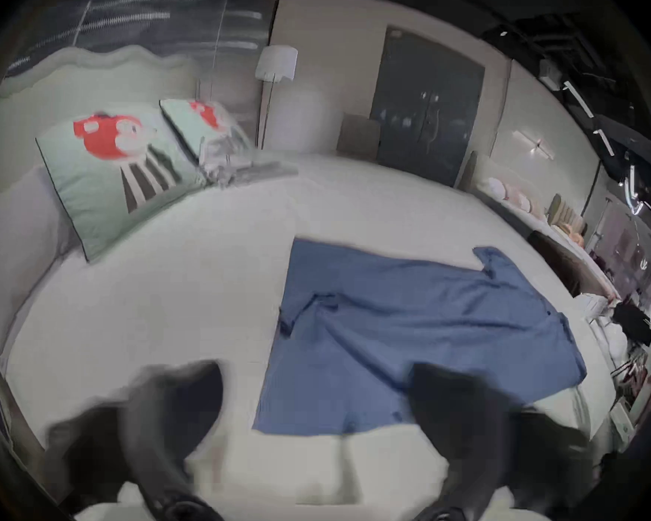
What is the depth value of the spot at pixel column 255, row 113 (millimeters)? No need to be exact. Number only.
2095
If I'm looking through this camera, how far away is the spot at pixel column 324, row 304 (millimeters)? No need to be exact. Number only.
266
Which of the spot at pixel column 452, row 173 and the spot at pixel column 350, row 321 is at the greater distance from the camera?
spot at pixel column 452, row 173
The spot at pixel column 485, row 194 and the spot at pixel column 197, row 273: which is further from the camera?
spot at pixel column 485, row 194
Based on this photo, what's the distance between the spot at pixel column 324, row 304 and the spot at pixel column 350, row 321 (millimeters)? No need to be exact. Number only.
40
